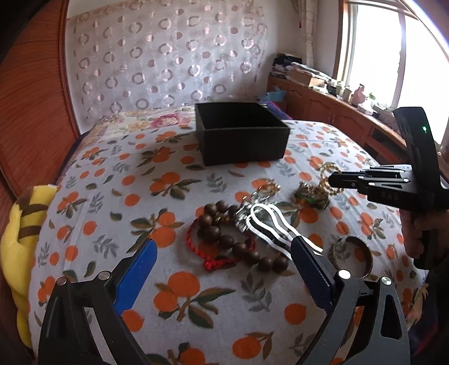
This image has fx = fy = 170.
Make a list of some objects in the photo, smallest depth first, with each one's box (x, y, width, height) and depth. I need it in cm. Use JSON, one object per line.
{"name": "red braided cord bracelet", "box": [186, 219, 69, 53], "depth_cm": 14.0}
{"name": "brown wooden bead bracelet", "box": [186, 200, 103, 73], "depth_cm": 17.2}
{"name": "black open box", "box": [195, 102, 95, 64], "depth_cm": 21.2}
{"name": "cardboard box", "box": [288, 69, 37, 18], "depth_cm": 134.7}

